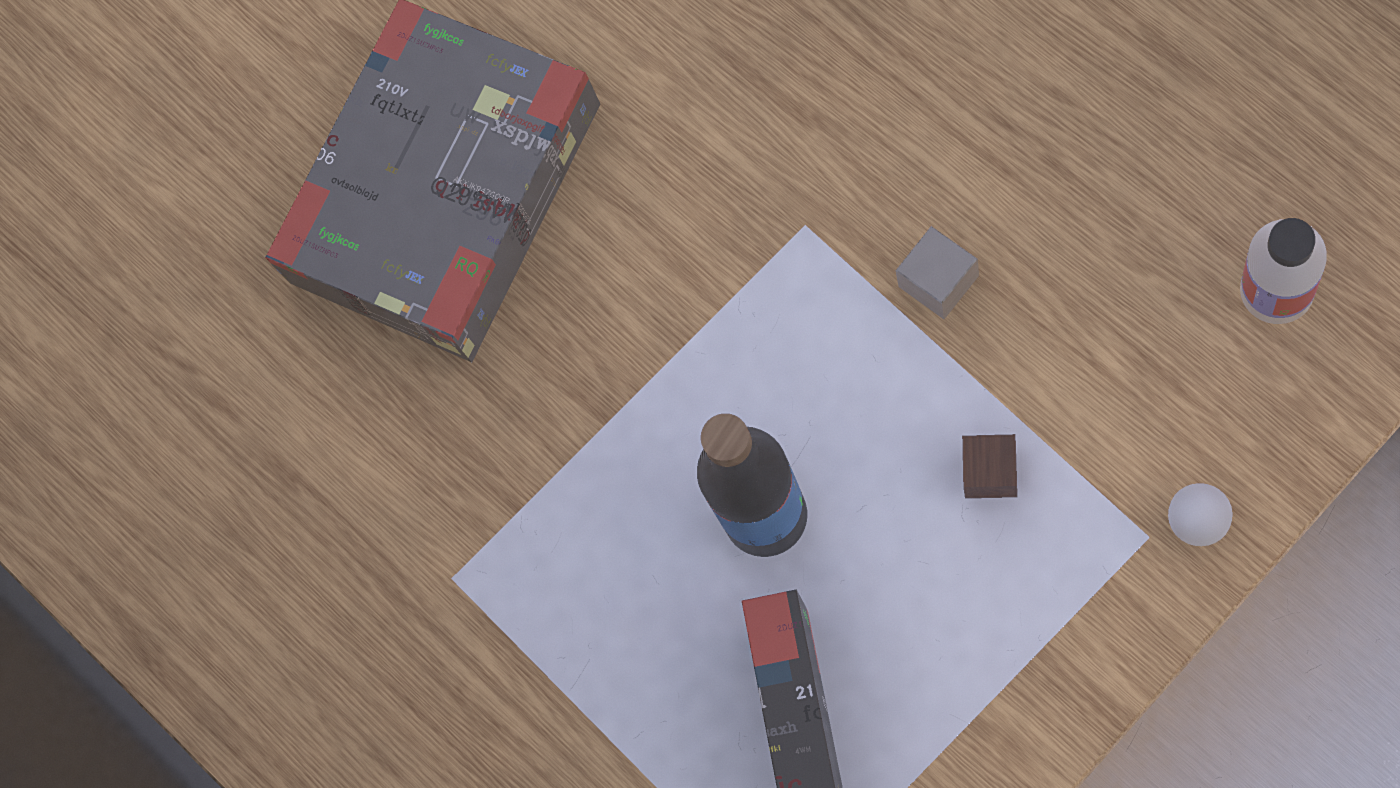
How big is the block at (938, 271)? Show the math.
Actual span: about 4.7 cm
Edge pixels: (916, 299), (958, 246)
Apparent span = sqrt((958 - 916)^2 + (299 - 246)^2) = 68 px
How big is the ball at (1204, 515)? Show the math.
Actual span: about 4.2 cm
Edge pixels: (1170, 504), (1229, 524)
Apparent span = sqrt((1229 - 1170)^2 + (524 - 504)^2) = 62 px
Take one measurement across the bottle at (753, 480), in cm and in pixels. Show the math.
Actual span: about 5.7 cm
Edge pixels: (711, 506), (787, 460)
Apparent span = sqrt((787 - 711)^2 + (506 - 460)^2) = 89 px
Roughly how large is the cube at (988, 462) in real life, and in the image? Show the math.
Actual span: about 4.3 cm
Edge pixels: (988, 435), (990, 497)
Apparent span = sqrt((990 - 988)^2 + (497 - 435)^2) = 62 px
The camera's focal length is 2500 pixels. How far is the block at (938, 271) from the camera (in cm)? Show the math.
Distance from the camera = focal length * actual span / apparent span = 2500 * 4.7 / 68 = 172.8 cm
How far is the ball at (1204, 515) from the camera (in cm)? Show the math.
Distance from the camera = focal length * actual span / apparent span = 2500 * 4.2 / 62 = 169.4 cm
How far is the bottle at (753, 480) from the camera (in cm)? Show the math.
Distance from the camera = focal length * actual span / apparent span = 2500 * 5.7 / 89 = 160.1 cm
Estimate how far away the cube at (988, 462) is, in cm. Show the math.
Distance from the camera = focal length * actual span / apparent span = 2500 * 4.3 / 62 = 173.4 cm
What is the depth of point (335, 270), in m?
1.782
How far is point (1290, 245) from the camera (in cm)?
164.6
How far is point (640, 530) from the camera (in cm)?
176.9
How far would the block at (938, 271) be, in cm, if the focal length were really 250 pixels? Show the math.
Distance from the camera = focal length * actual span / apparent span = 250 * 4.7 / 68 = 17.3 cm
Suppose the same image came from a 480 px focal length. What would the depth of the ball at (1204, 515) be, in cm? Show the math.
Distance from the camera = focal length * actual span / apparent span = 480 * 4.2 / 62 = 32.5 cm
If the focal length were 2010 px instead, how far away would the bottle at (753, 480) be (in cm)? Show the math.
Distance from the camera = focal length * actual span / apparent span = 2010 * 5.7 / 89 = 128.7 cm
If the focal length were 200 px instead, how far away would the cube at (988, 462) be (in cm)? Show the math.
Distance from the camera = focal length * actual span / apparent span = 200 * 4.3 / 62 = 13.9 cm
